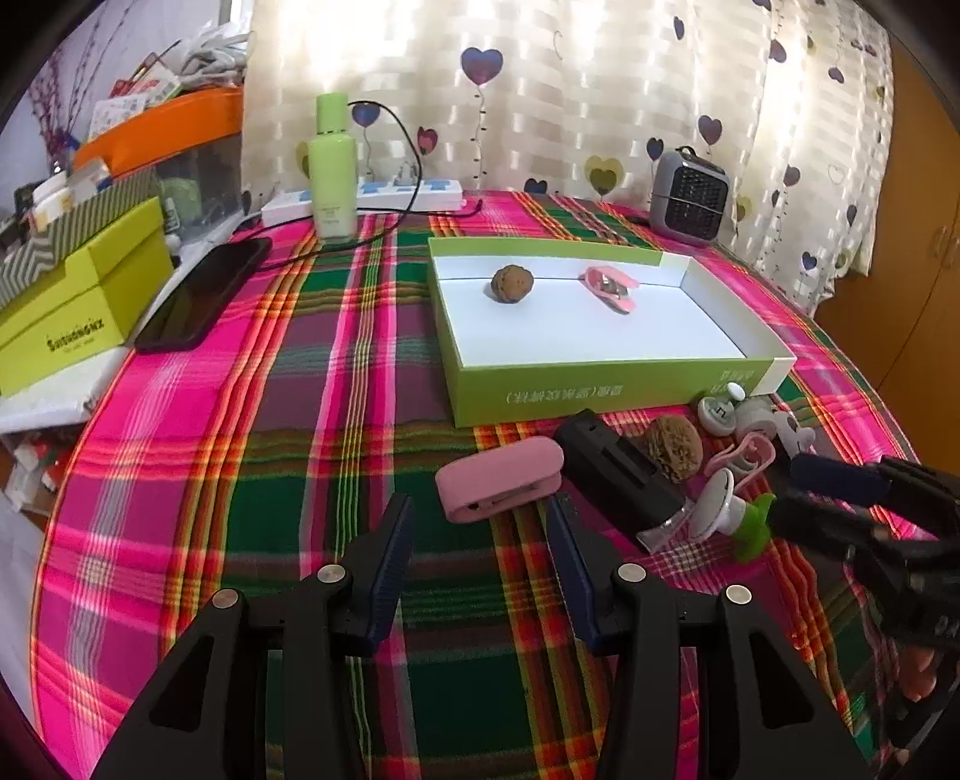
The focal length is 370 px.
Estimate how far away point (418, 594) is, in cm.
11.8
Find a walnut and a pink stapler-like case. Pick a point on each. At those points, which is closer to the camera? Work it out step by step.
Walnut: pixel (511, 284), depth: about 23.4 cm
Pink stapler-like case: pixel (500, 477), depth: about 13.1 cm
Depths: 13.1 < 23.4
Closer to the camera: pink stapler-like case
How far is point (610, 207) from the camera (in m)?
0.512
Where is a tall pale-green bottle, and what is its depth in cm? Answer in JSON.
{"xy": [331, 168], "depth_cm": 26.3}
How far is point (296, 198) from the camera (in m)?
0.376
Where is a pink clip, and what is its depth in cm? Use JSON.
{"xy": [610, 288], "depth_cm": 25.9}
